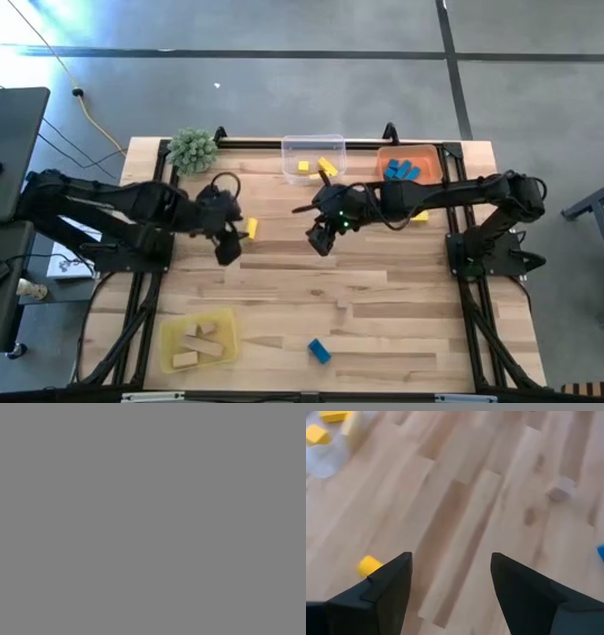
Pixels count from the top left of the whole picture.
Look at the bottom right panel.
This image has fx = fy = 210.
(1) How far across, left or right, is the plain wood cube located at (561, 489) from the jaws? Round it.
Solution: 20cm to the right
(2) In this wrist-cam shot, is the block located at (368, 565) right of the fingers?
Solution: No
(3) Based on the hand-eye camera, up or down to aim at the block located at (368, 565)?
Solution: Down
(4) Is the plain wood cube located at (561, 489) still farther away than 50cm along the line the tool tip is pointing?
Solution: No
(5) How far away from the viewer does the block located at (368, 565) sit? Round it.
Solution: 28cm
